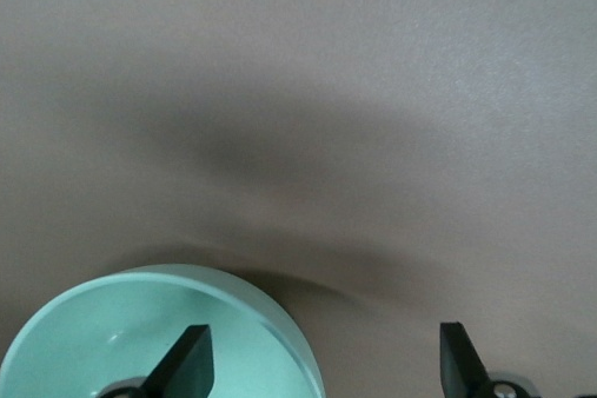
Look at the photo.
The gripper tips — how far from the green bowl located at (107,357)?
120 mm
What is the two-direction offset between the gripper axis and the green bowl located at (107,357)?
left: 106 mm, then down: 34 mm
